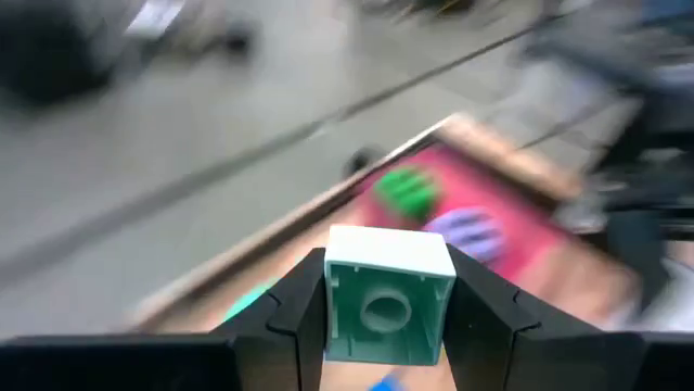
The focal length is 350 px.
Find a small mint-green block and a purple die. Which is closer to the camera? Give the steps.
Small mint-green block: at (385, 295), depth ≈ 8.3 cm
Purple die: at (466, 230), depth ≈ 47.6 cm
Comparison: 8.3 < 47.6
Answer: small mint-green block
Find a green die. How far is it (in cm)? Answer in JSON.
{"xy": [407, 190], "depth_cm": 52.4}
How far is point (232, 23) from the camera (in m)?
2.96
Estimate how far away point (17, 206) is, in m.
1.63
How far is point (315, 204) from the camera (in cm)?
58.1
